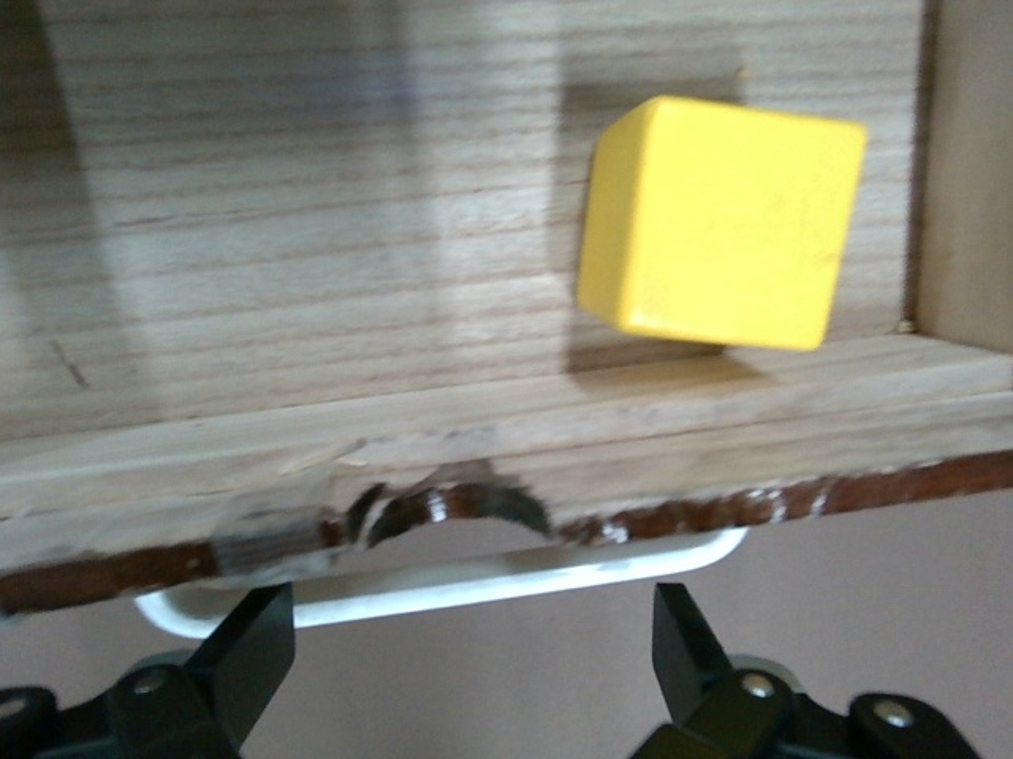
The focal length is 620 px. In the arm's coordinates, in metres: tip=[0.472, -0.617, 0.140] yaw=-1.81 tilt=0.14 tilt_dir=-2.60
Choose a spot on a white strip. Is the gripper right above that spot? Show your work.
White strip: pixel (187, 612)
Where the gripper would land: (472, 608)
Error right in the picture ≈ -0.073 m
Error up in the picture ≈ 0.006 m
Picture right, in the arm's axes = (cos(yaw), sin(yaw)) = (cos(-1.81), sin(-1.81)) = (-0.237, -0.972)
Picture up, in the arm's axes = (-sin(yaw), cos(yaw)) = (0.972, -0.237)
Move = error right * picture right + error up * picture up = -0.073 * (-0.237, -0.972) + 0.006 * (0.972, -0.237) = (0.023, 0.070) m
New position = tip + move = (0.472, -0.617) + (0.023, 0.070) = (0.495, -0.547) m
Length of the move = sqrt(0.023^2 + 0.070^2) = 0.074 m
Lined up (within 0.02 m)? 0.074 >= 0.02, so no
